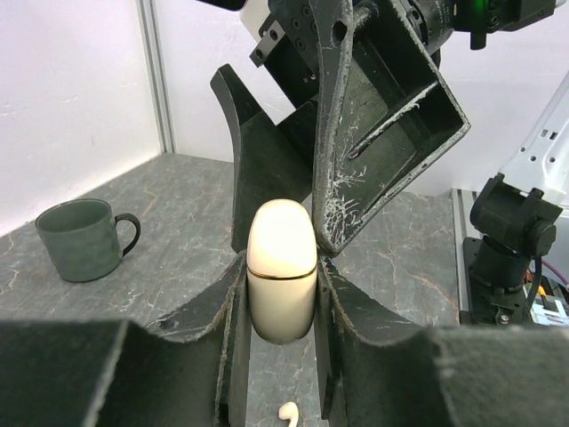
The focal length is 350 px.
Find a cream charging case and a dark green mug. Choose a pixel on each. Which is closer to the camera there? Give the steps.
Cream charging case: at (282, 267), depth ~ 10.2 cm
Dark green mug: at (84, 238), depth ~ 44.3 cm
Comparison: 10.2 < 44.3
Answer: cream charging case
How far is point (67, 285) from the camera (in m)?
0.473
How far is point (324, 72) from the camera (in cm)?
13.6
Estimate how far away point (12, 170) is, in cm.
59.8
